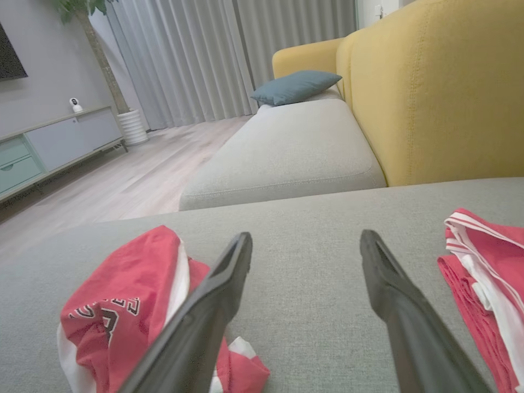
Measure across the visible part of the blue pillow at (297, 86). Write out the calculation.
Actual span ≈ 53.2 cm
Opposite edges: (257, 100), (335, 74)
Span in pixels = √((335 − 257)² + (100 − 74)²) = 82 px
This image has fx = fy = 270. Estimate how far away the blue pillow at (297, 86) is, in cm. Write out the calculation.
Depth = focal length × actual span / span in pixels = 270 × 53.2 / 82 = 175.2 cm
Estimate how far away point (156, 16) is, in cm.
318.1
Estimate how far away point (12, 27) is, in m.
2.089
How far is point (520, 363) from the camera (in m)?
0.178
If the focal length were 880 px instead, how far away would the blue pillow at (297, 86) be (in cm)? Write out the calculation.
Depth = focal length × actual span / span in pixels = 880 × 53.2 / 82 = 570.9 cm
